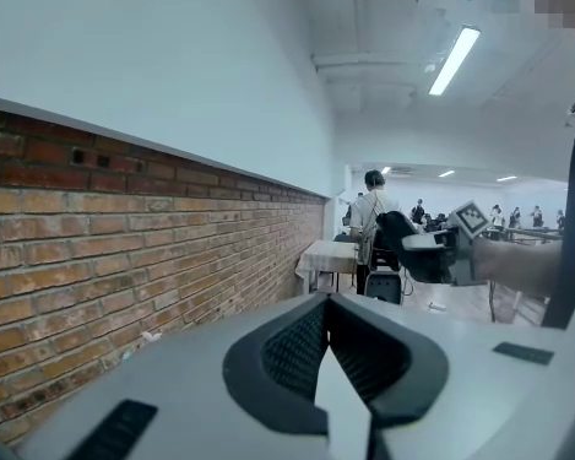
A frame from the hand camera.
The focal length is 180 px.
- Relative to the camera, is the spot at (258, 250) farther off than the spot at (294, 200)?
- Nope
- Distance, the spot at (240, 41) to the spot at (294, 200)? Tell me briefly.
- Roughly 1.41 m.
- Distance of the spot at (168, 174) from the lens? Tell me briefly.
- 0.62 m.
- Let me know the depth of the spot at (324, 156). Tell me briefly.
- I'd say 2.31 m.
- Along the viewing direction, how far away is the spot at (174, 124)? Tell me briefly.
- About 0.46 m.
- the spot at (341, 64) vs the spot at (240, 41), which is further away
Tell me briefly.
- The spot at (341, 64) is the farther one.
